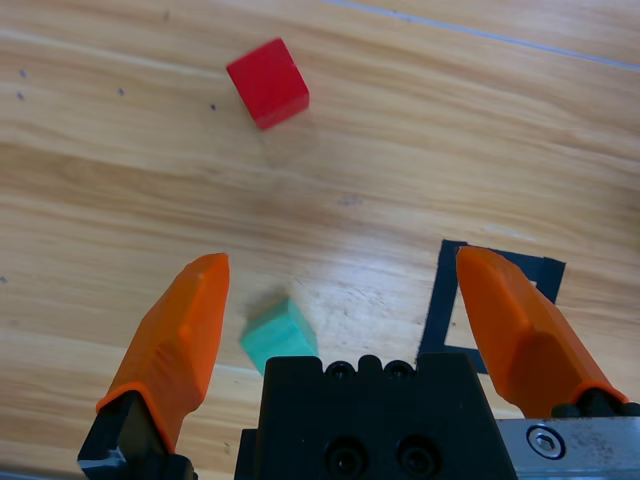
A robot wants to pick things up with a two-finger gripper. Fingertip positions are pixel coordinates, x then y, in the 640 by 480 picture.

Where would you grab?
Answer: [[232, 112], [310, 71]]

